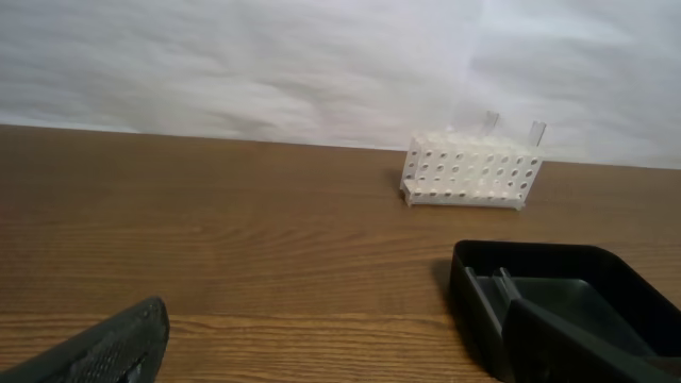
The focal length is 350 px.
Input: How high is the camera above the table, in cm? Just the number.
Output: 25.0
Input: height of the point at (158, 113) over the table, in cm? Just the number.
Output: 3.7
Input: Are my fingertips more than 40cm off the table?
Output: Nope
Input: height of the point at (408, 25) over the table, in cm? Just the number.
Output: 21.5
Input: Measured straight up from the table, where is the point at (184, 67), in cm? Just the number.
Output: 11.6
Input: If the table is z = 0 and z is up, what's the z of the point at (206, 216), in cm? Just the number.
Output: 0.0
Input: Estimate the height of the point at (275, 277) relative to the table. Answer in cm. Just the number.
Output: 0.0
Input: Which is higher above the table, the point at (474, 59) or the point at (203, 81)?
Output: point at (474, 59)
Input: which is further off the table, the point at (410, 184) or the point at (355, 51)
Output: point at (355, 51)
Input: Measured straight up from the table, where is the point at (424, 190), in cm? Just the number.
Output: 2.2
